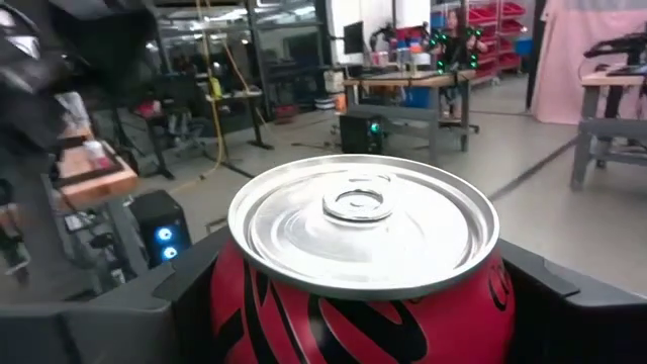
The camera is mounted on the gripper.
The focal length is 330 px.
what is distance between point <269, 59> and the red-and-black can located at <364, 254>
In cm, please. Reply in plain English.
A string stretched from point <269, 59> to the red-and-black can located at <364, 254> would measure 506 centimetres.

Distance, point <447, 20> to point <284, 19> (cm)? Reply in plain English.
The straight-line distance between point <447, 20> and point <284, 19> is 227 centimetres.

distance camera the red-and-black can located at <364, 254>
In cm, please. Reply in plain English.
Looking through the camera, the red-and-black can located at <364, 254> is about 6 centimetres away.

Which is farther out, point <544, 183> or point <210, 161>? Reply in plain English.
Between point <210, 161> and point <544, 183>, the one that lies farther from the camera is point <210, 161>.

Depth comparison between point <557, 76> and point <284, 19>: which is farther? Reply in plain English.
Of point <557, 76> and point <284, 19>, the one farther from the camera is point <284, 19>.

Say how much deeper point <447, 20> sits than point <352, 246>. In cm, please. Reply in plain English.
Point <447, 20> is farther from the camera than point <352, 246> by 369 centimetres.

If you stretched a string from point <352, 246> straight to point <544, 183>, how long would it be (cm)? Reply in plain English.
Point <352, 246> and point <544, 183> are 299 centimetres apart.

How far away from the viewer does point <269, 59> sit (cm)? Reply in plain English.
Relative to the camera, point <269, 59> sits at a depth of 475 centimetres.

